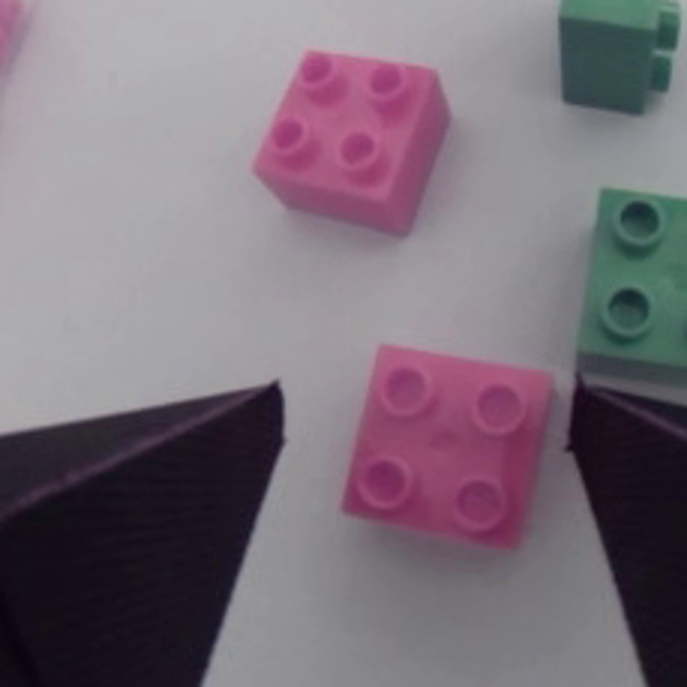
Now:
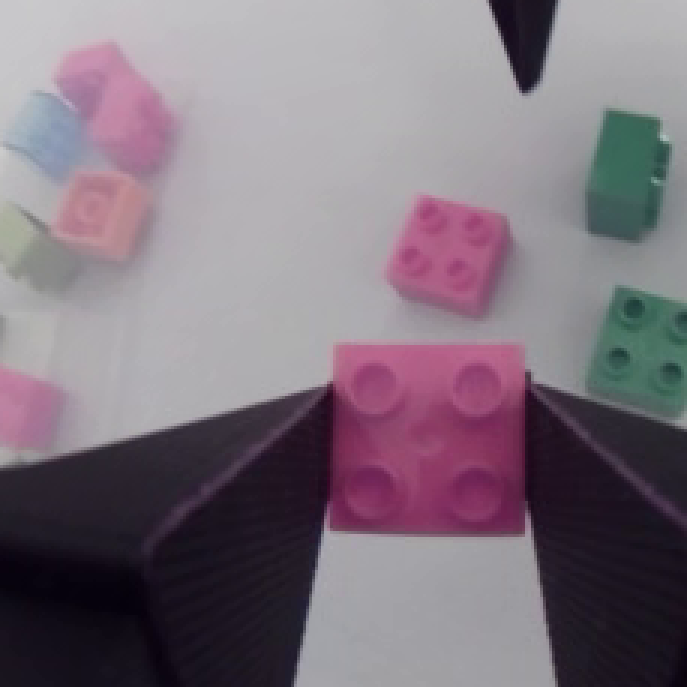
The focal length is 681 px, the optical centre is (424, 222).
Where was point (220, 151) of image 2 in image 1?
[72, 38]
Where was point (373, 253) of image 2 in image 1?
[242, 143]
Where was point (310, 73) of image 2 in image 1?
out of view
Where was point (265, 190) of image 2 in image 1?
[118, 78]
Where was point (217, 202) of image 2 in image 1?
[61, 100]
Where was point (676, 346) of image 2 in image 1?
out of view
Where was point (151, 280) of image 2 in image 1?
out of view
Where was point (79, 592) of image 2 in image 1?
on the gripper
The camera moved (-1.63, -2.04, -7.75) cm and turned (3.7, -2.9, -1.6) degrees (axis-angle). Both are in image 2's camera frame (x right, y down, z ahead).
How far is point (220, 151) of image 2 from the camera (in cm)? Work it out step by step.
In image 1: (72, 38)
Lens distortion: too large to triangulate
Estimated depth ≈ 28.5 cm
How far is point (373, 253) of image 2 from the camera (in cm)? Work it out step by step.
In image 1: (242, 143)
Lens distortion: small
Without the rotation = (242, 143) rotated by (-3.7, 2.9, 1.6) degrees = (281, 184)
Disparity in x = 281 - 373 = -92 px
Pixels from centre = 281 - 424 = -143 px
Depth = (focal length × move right - pixels from centre × move ahead) / disparity = (681 × (-1.63) - (-143) × (-7.75)) / (-92) = (-1110.03 - 1108.25) / (-92) = -2218.28 / (-92) = 24.1 cm
